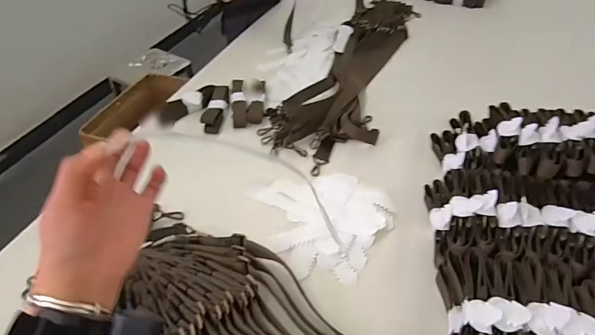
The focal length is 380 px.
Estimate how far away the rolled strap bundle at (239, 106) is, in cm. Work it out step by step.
Edge pixels: (235, 79), (241, 128)
Real size ≈ 13.7 cm
Size in pixels = √((241 − 235)² + (128 − 79)²) = 49 px
Distance = focal length × real size ÷ size in pixels = 380 × 13.7 ÷ 49 = 106.2 cm
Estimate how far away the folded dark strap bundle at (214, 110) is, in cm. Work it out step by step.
Edge pixels: (223, 85), (207, 133)
Real size ≈ 13.8 cm
Size in pixels = √((223 − 207)² + (133 − 85)²) = 51 px
Distance = focal length × real size ÷ size in pixels = 380 × 13.8 ÷ 51 = 102.8 cm
